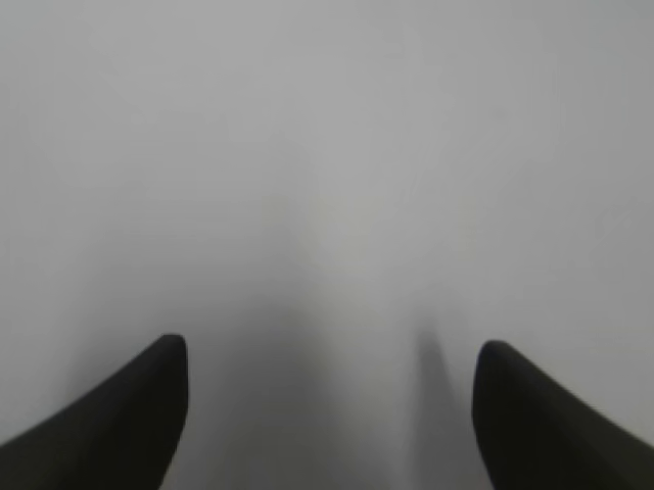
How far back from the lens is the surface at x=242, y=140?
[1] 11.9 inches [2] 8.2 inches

[2]

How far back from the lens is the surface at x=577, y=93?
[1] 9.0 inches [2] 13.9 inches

[1]

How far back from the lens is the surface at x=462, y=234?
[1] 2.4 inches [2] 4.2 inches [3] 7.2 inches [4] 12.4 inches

[3]

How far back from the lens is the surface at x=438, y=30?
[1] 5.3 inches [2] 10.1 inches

[2]

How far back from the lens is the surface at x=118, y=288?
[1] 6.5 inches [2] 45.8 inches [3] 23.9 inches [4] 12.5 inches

[1]

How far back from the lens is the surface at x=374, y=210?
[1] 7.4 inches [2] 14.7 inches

[1]

